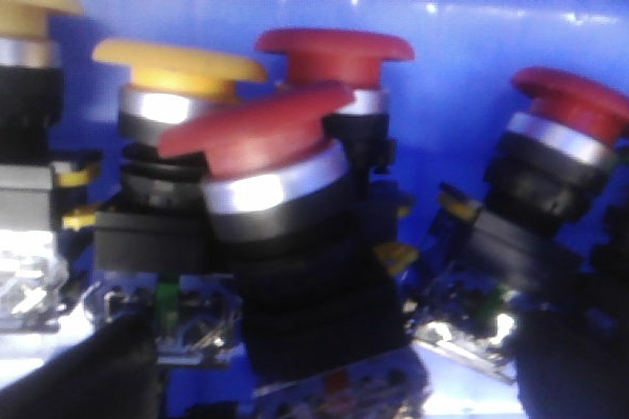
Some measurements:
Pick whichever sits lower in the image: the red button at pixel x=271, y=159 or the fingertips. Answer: the fingertips
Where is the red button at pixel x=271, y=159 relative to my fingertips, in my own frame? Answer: left by 0.4 inches; up by 2.0 inches; back by 0.2 inches
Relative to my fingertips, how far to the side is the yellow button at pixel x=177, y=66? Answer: left by 1.3 inches
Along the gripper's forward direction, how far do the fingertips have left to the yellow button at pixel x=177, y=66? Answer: about 0.9 inches
